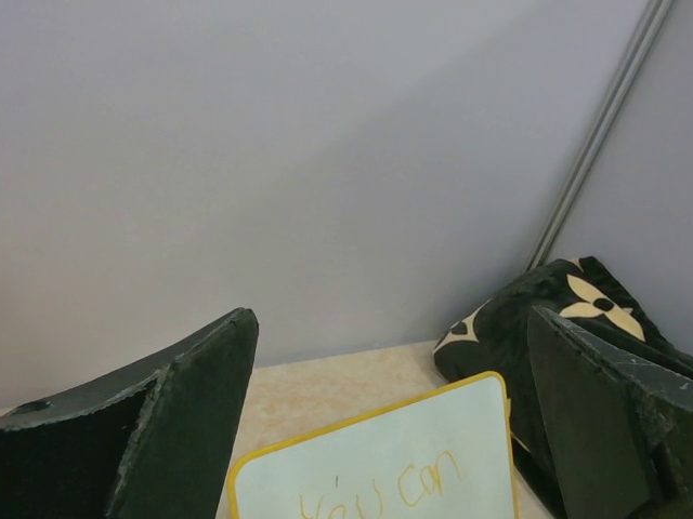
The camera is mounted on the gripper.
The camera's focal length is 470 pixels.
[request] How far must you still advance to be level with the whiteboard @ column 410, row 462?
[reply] Approx. 79 mm.
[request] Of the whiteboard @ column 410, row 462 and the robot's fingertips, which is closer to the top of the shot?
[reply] The robot's fingertips.
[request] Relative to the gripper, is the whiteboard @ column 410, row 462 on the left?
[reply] nope
